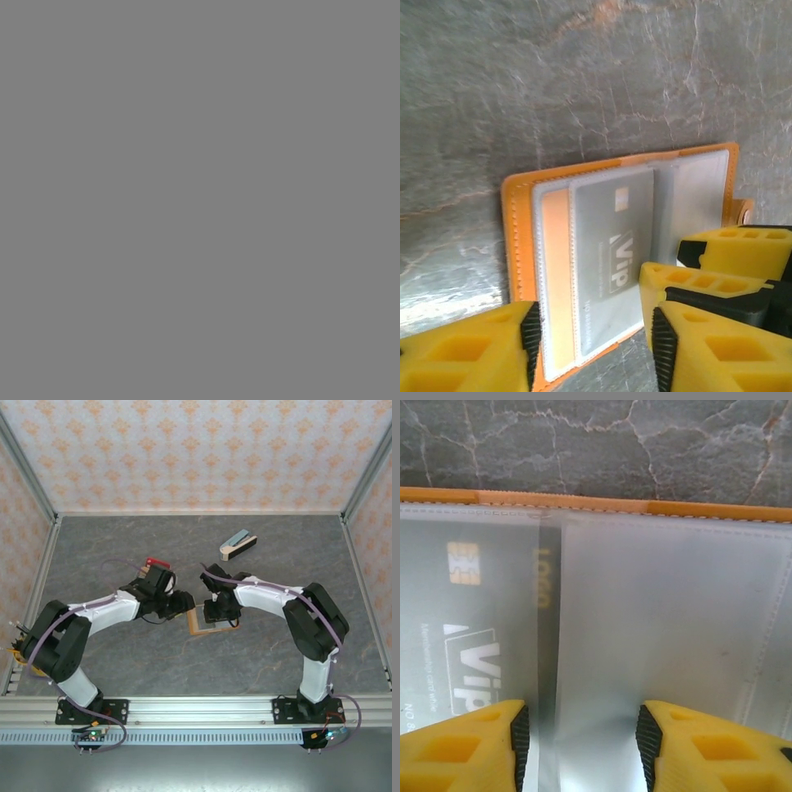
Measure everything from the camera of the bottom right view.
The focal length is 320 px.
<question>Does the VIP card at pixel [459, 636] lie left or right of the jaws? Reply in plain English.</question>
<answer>Relative to the end effector, the VIP card at pixel [459, 636] falls on the left.</answer>
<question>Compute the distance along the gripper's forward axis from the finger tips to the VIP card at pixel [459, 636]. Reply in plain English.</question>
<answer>Looking down the gripper's axis, the fingertips are behind the VIP card at pixel [459, 636] by 5 mm.</answer>
